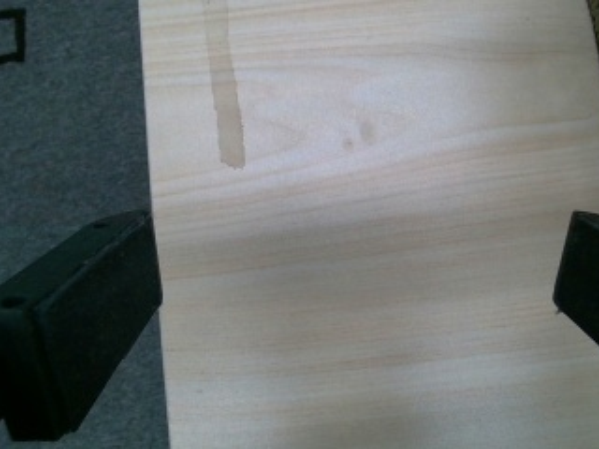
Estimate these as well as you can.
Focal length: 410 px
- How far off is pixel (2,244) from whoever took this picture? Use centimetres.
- The camera is 83.5 cm from pixel (2,244).
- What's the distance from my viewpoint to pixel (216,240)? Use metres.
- I'd say 0.153 m.
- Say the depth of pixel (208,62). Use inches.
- Looks like 6.4 in.
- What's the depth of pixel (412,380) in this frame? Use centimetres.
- I'd say 14.0 cm.
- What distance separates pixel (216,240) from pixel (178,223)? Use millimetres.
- Around 16 mm.
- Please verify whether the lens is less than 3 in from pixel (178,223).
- no
